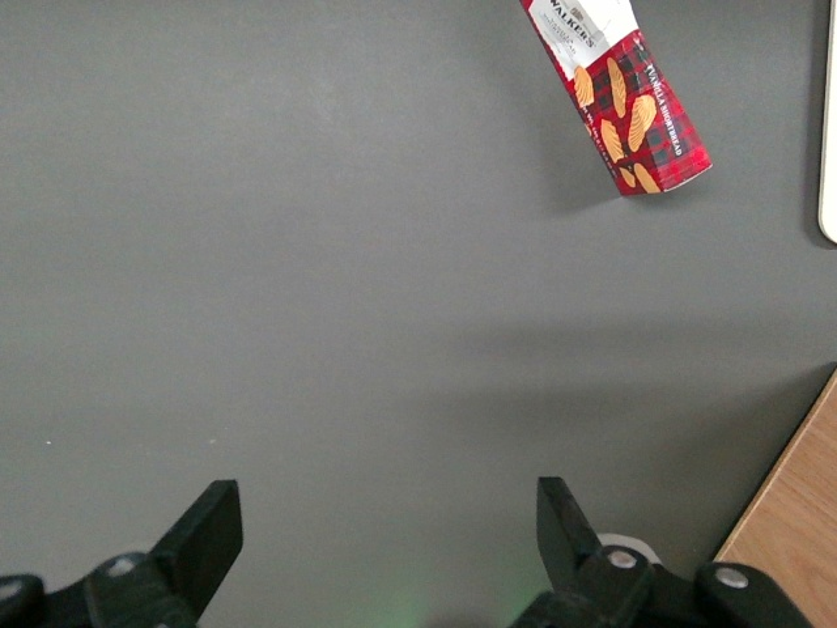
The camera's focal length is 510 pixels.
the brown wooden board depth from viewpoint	50.2 centimeters
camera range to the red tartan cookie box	40.3 centimeters
